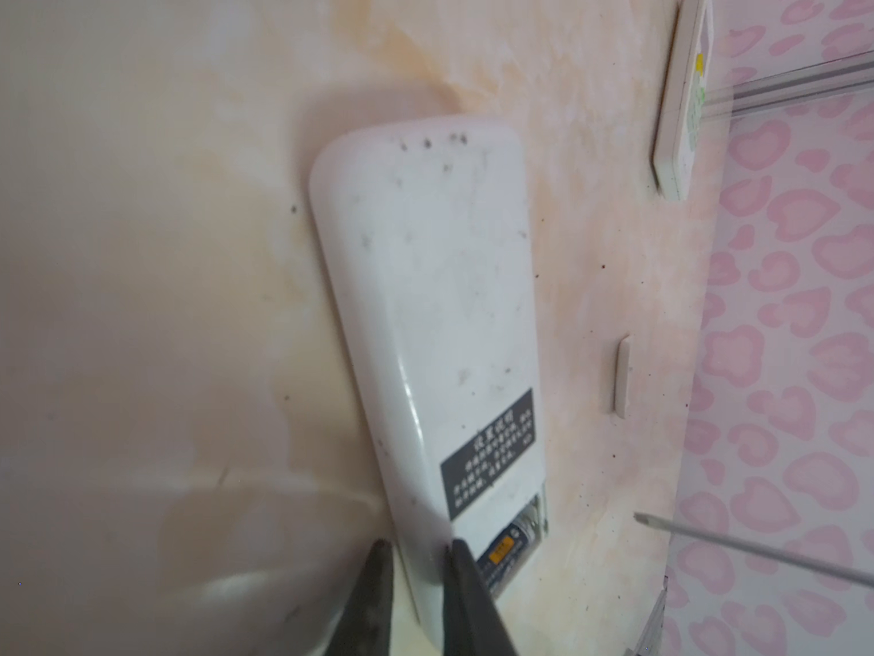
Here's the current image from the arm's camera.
Would you say the face-down remote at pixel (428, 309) is less than 10 centimetres from the gripper's fingertips? Reply YES or NO.
Answer: YES.
